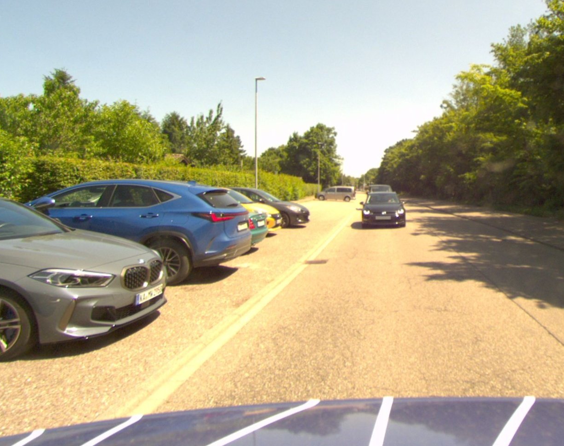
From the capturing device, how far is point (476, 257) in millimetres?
9343

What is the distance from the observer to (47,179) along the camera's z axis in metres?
13.6

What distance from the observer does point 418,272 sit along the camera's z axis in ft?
26.0

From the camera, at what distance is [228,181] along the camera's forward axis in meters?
25.3

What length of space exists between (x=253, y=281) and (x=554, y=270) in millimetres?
6146

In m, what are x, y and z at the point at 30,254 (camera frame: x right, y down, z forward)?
(-2.46, 0.29, 5.20)

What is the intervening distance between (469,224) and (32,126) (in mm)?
17132

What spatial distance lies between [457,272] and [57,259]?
6.15 metres

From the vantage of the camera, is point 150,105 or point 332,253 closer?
point 332,253

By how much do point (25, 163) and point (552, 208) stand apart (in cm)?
2323

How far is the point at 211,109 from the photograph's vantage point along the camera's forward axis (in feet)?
98.9

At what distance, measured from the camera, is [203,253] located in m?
7.05

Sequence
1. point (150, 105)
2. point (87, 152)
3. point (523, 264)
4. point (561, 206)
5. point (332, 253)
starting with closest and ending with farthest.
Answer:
1. point (523, 264)
2. point (332, 253)
3. point (87, 152)
4. point (561, 206)
5. point (150, 105)

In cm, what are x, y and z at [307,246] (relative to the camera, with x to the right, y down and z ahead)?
(91, 67, 1252)

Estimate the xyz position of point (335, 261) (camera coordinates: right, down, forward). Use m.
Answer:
(1.38, 0.92, 10.00)

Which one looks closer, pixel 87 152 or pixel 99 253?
pixel 99 253

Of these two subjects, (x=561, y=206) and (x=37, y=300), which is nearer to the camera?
(x=37, y=300)

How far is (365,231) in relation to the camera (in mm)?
16500

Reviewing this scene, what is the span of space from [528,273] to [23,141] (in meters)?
14.8

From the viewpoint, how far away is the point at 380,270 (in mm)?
8545

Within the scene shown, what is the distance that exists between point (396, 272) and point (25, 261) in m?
5.67

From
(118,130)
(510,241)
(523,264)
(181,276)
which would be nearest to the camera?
(181,276)

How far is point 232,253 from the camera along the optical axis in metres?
7.40
